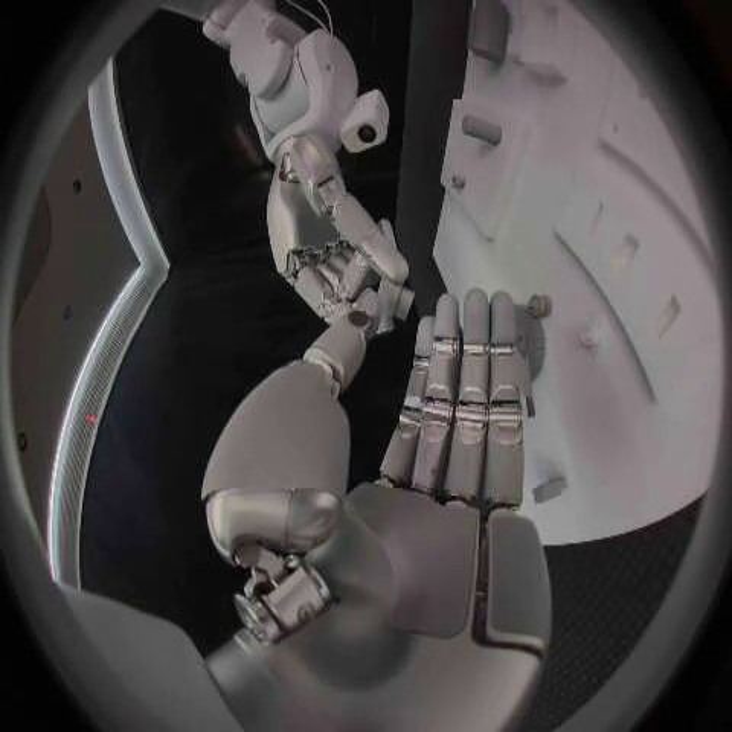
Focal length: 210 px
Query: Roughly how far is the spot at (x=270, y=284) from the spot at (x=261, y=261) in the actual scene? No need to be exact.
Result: 10 in
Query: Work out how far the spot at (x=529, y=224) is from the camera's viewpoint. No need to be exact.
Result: 5 in
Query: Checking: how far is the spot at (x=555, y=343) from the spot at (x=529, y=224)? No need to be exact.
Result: 3 in
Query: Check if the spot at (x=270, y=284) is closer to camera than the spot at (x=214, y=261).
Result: yep
